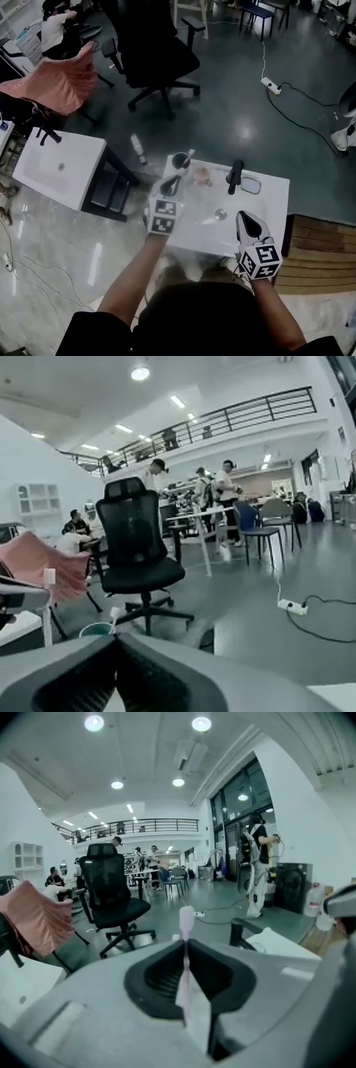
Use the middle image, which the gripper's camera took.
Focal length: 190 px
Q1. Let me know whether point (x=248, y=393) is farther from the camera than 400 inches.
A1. No

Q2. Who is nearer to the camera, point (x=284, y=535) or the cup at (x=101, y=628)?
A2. The cup at (x=101, y=628)

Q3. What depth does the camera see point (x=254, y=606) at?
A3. Roughly 151 centimeters

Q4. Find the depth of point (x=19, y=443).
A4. Roughly 268 centimeters

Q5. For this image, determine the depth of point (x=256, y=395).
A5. Roughly 495 centimeters

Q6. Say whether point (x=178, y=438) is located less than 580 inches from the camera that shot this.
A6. Yes

